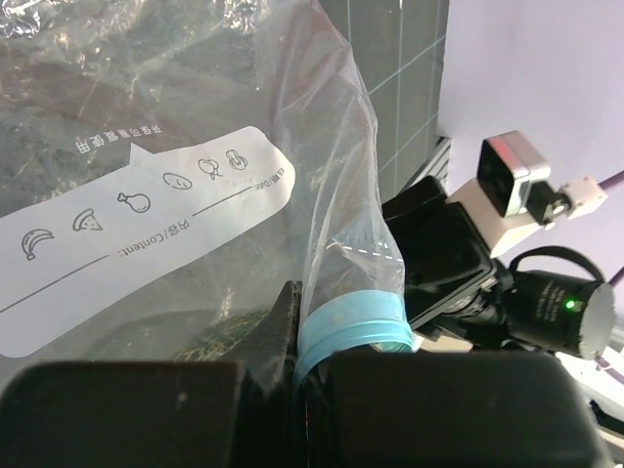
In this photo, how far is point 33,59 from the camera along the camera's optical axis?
0.577 ft

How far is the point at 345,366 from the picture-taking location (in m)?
0.04

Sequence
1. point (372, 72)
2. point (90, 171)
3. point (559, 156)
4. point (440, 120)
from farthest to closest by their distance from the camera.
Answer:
point (440, 120) > point (559, 156) > point (372, 72) > point (90, 171)

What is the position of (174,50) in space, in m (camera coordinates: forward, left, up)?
(0.232, 0.080, 0.106)

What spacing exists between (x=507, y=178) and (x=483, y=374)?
0.23m

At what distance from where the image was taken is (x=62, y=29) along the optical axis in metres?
0.18

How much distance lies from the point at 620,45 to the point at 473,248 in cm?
43.5

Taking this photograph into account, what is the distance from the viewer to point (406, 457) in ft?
0.10

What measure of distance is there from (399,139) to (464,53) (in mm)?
198

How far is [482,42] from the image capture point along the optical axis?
0.57 meters

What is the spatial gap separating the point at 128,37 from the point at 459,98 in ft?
1.83

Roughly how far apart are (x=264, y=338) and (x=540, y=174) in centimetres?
21.7

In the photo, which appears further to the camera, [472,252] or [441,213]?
[441,213]

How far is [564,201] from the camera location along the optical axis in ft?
0.79

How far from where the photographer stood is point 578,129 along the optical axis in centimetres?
57.2

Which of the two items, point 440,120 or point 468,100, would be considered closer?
point 468,100

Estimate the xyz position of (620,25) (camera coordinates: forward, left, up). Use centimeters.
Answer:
(47.7, -36.8, 24.9)

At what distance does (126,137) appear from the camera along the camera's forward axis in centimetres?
21.7

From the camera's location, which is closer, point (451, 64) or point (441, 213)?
point (441, 213)

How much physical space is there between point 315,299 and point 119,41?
0.18 m

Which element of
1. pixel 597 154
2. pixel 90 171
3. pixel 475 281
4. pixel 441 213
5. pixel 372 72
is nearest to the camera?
pixel 90 171

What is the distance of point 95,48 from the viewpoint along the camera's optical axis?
0.20 metres

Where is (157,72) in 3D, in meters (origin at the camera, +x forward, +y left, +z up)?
(0.228, 0.088, 0.092)
